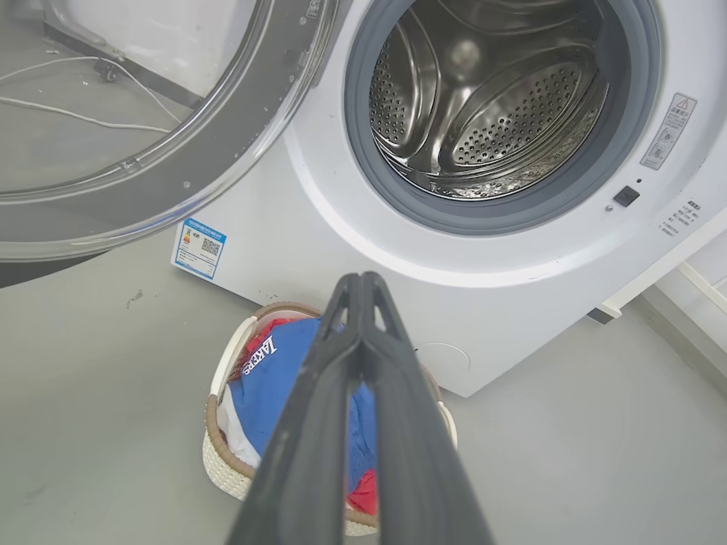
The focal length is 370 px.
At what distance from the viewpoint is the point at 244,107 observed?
291 millimetres

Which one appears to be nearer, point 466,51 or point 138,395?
point 138,395

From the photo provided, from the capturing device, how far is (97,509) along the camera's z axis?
1.342ft

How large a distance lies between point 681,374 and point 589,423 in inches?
29.44

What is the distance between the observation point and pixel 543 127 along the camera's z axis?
75.5 cm

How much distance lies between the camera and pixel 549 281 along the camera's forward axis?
530 mm

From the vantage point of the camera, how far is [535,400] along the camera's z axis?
88.0 centimetres

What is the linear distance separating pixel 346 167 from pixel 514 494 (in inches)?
25.58

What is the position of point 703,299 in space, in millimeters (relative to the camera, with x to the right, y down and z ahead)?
(1500, 120, 1578)

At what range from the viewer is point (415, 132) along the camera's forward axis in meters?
0.815

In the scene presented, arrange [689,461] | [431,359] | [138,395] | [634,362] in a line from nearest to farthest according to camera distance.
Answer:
[138,395], [431,359], [689,461], [634,362]

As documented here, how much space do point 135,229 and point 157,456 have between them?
0.344 meters

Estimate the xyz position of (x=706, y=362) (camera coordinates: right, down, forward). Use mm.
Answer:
(1365, 360, 1424)

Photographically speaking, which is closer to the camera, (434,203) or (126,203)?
(126,203)

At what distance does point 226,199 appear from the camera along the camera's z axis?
0.528 meters

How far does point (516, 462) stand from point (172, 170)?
0.775m

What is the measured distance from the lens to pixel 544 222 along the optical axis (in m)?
0.496

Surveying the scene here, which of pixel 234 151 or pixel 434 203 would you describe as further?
pixel 434 203

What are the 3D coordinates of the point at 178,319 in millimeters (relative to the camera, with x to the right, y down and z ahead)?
(-302, 76, 607)

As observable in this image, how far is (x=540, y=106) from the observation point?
2.431ft

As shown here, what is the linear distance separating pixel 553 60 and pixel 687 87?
0.386m

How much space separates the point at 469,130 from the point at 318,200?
459mm

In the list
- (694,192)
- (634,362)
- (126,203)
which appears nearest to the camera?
(126,203)
